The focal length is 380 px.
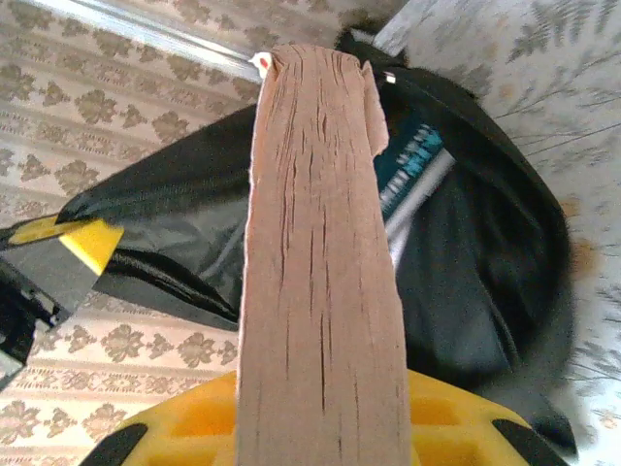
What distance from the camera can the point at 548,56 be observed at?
306 mm

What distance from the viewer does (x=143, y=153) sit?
0.73m

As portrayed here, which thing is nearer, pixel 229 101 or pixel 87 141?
pixel 87 141

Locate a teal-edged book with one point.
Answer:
(412,160)

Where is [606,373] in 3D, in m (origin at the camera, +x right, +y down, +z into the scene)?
(0.176, 0.084, 0.225)

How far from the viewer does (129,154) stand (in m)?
0.72

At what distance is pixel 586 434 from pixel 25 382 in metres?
0.77

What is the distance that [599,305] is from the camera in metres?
0.24

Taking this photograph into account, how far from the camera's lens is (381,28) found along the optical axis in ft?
2.19

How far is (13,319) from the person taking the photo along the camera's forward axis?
22.8 cm

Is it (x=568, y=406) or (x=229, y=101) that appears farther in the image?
(x=229, y=101)

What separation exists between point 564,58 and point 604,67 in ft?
0.12

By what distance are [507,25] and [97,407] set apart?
82.2 centimetres

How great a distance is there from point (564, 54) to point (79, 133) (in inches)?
29.37

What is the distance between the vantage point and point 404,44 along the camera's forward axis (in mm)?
534

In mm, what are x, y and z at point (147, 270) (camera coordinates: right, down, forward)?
(-123, 28, 278)

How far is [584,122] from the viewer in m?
0.27
